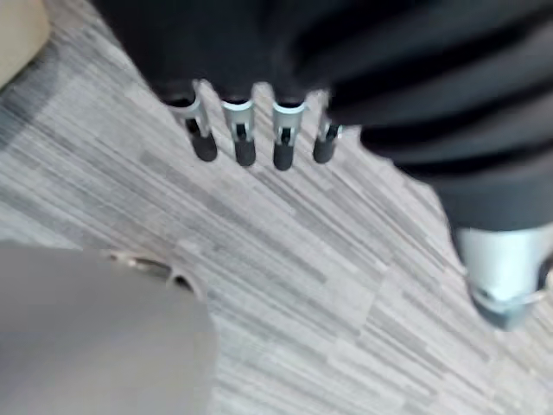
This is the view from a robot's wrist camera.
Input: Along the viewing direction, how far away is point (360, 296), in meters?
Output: The estimated depth of point (360, 296) from the camera is 0.78 meters.
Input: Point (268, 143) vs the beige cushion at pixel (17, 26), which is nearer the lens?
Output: Weighing point (268, 143) against the beige cushion at pixel (17, 26) for camera distance, the nearer is the beige cushion at pixel (17, 26).
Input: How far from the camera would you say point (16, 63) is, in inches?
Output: Looking through the camera, point (16, 63) is about 15 inches away.
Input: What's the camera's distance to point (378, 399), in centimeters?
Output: The range from the camera to point (378, 399) is 76 centimeters.
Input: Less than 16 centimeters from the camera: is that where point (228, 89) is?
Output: Yep.
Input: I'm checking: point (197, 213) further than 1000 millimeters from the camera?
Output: Nope.
